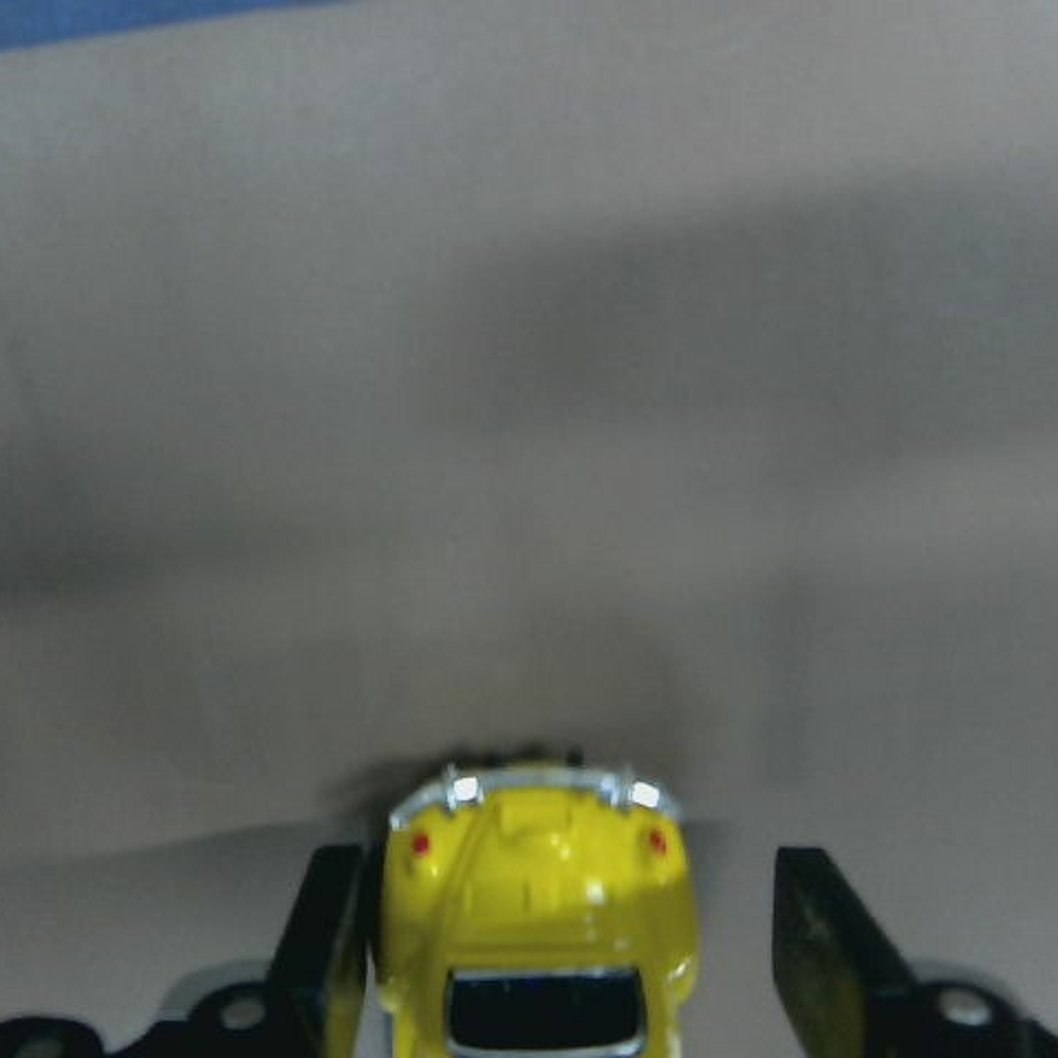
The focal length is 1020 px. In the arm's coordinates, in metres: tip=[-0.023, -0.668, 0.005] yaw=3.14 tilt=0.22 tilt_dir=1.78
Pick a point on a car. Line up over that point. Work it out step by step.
Car: at (536, 909)
Where the gripper would land: (565, 898)
Error right in the picture ≈ -0.006 m
Error up in the picture ≈ 0.009 m
Picture right, in the arm's axes = (cos(yaw), sin(yaw)) = (cos(3.14), sin(3.14)) = (-1.000, 0.002)
Picture up, in the arm's axes = (-sin(yaw), cos(yaw)) = (-0.002, -1.000)
Move = error right · picture right + error up · picture up = -0.006 · (-1.000, 0.002) + 0.009 · (-0.002, -1.000) = (0.006, -0.009) m
Goal = tip + move = (-0.023, -0.668) + (0.006, -0.009) = (-0.017, -0.677) m
Distance to move = √(0.006² + (-0.009)²) = 0.011 m
Already lined up (within 0.02 m)? 0.011 < 0.02, so yes
